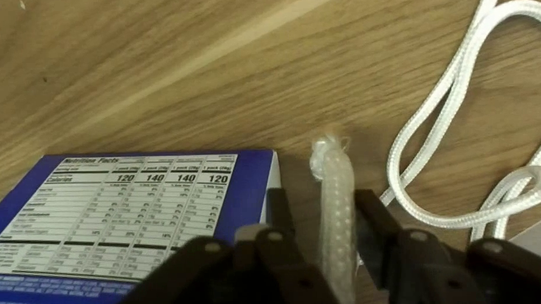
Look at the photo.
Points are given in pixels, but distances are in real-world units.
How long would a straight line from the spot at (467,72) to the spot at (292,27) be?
8.5 centimetres

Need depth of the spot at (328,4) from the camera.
20.6 centimetres

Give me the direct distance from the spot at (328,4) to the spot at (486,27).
7.1 centimetres

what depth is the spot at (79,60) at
24.1 centimetres

